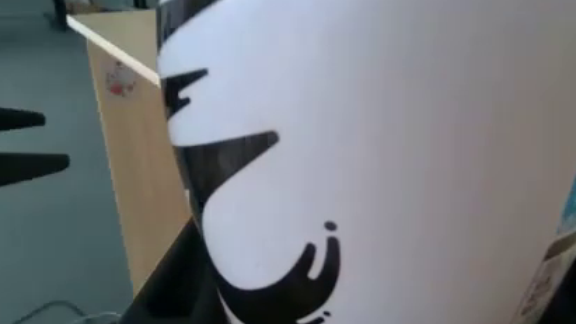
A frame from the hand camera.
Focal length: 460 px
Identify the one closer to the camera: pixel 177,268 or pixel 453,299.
pixel 453,299

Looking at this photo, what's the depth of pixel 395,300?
approx. 2.4 in

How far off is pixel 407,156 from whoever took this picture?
approx. 2.1 in

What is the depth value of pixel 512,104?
approx. 2.0 in

